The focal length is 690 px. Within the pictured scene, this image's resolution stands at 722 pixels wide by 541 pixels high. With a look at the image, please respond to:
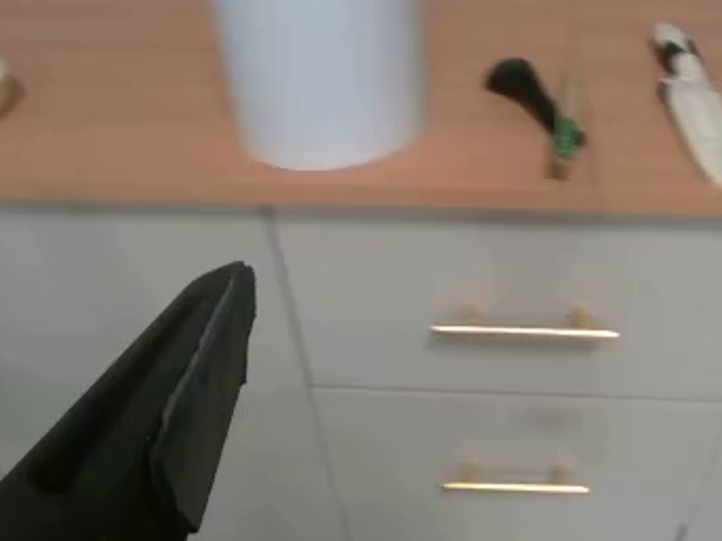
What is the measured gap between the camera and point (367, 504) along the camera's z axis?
0.753m

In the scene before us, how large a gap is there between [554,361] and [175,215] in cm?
31.9

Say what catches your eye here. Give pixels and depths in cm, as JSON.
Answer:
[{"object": "drawers", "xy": [523, 327], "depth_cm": 53.7}]

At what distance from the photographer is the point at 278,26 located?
0.425m

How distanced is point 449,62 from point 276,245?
0.749 ft

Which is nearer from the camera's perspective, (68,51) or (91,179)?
(91,179)

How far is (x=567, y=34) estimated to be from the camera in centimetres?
63.4

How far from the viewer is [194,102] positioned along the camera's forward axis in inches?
22.94

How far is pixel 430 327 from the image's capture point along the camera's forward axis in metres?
0.559

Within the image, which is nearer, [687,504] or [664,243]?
[664,243]

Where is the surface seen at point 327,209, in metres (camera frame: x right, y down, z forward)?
(-0.021, -0.043, 0.495)

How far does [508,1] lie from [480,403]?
0.417 m

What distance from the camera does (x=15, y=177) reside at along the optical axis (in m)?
0.514

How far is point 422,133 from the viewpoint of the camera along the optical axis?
0.511 meters

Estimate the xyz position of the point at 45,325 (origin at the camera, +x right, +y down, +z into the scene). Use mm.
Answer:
(-268, 48, 640)

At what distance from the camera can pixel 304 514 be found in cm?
78.9

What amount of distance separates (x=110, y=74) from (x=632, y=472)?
61.3 cm

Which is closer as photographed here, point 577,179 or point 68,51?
point 577,179
